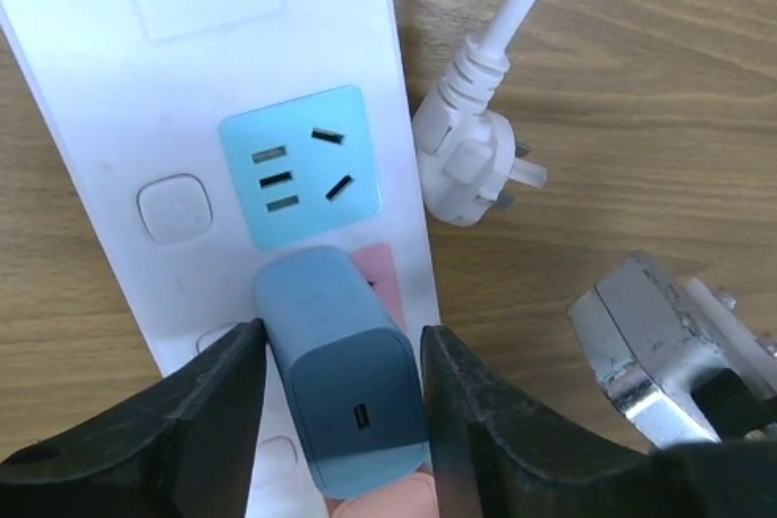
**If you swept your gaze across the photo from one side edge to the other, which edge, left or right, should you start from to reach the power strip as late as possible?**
Right

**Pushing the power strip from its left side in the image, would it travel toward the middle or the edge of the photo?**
The middle

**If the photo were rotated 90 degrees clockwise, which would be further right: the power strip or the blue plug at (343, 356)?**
The power strip

